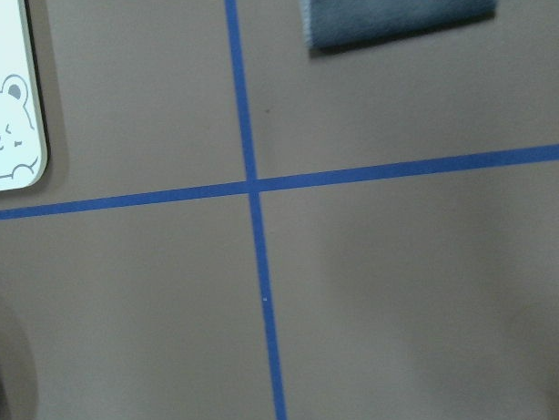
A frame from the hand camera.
**Let me know the depth of the point at (356, 126). A rough figure will do.**
Its depth is about 306 mm.

**How far into the scene is the point at (205, 283), counting from the camera? A rough figure will do.**
365 mm or so.

**How far does the camera sit from the point at (388, 140)? A rough figure will do.**
That's 299 mm.

**Can you see whether the point at (419, 150) or the point at (196, 158) is farther from the camera?**
It would be the point at (196, 158).

**The point at (504, 213) closer than 120 mm to the lens?**
no

**How far does the point at (533, 49) lie from the point of view of this shot? A rough figure will do.**
It's 262 mm away.

